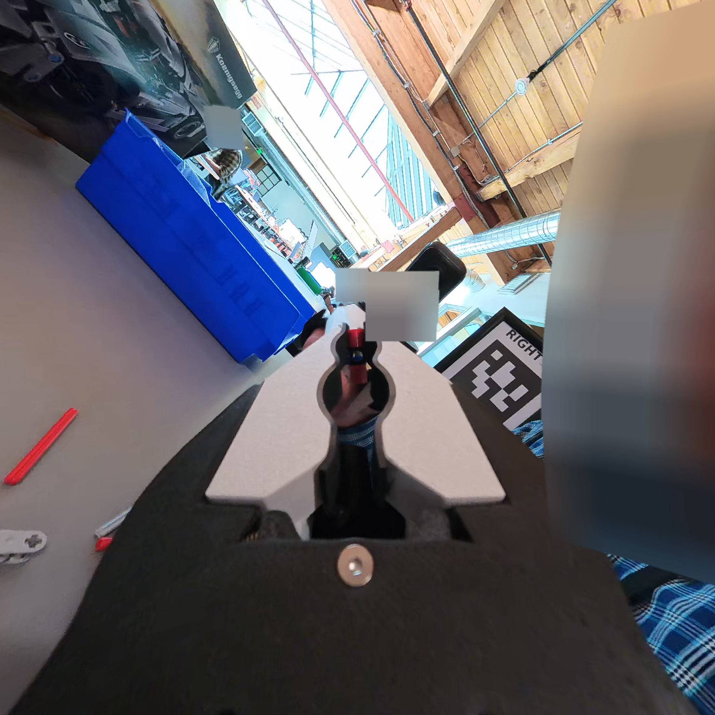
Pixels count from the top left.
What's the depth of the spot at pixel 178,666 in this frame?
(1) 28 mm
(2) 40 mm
(2) 40 mm
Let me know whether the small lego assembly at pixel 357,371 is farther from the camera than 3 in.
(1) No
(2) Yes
(2) Yes
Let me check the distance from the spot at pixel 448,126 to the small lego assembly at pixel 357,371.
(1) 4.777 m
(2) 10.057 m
(1) 4.777 m
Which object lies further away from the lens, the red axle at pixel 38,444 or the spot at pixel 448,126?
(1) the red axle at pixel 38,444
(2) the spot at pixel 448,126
(2) the spot at pixel 448,126
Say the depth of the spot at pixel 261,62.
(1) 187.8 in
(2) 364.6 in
(1) 187.8 in
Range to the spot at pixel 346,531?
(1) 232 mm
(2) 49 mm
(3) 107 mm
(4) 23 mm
(1) 232 mm
